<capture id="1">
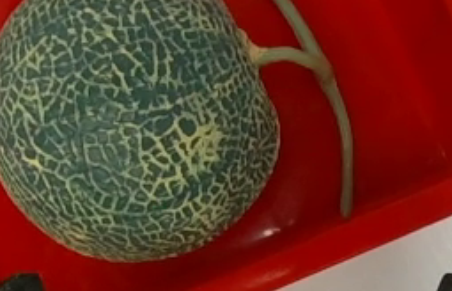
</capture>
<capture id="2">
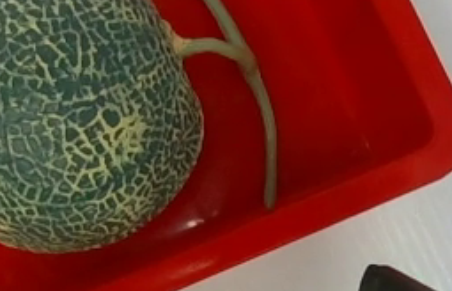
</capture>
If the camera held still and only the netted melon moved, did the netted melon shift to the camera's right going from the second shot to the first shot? yes
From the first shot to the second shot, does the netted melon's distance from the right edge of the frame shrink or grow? grow
